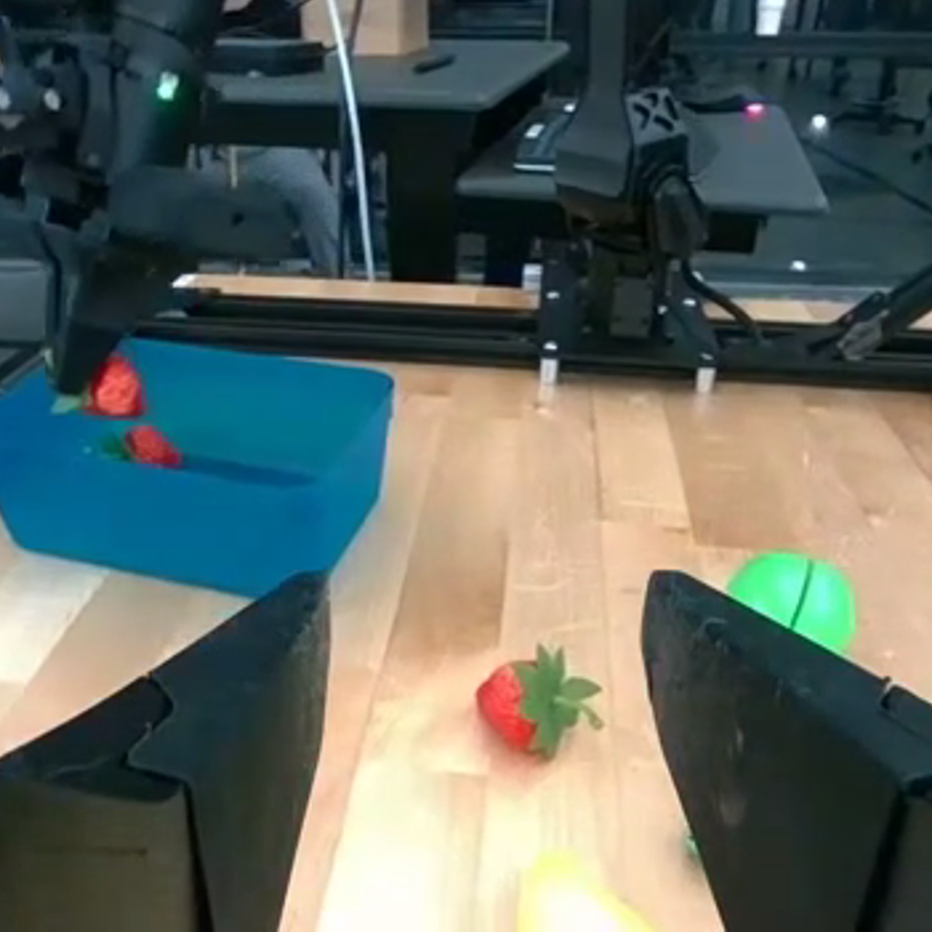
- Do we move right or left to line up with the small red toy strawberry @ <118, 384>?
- Left
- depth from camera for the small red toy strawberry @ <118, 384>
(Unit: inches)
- 16 in
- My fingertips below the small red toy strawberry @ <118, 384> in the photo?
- Yes
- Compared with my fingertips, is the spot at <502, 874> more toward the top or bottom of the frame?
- Bottom
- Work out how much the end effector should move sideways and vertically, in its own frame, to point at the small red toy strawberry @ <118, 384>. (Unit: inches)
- Left: 6 in, then down: 2 in
